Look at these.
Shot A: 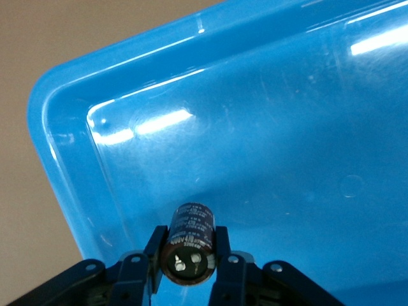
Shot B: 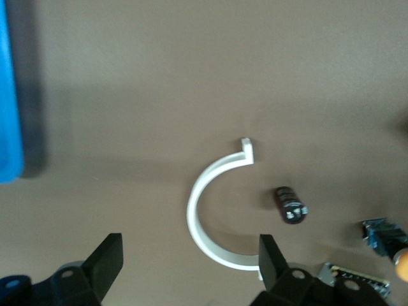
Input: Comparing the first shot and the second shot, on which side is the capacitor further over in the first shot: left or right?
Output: Left.
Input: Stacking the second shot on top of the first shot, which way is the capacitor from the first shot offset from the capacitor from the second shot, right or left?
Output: Left.
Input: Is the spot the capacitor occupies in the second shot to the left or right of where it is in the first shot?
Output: Right.
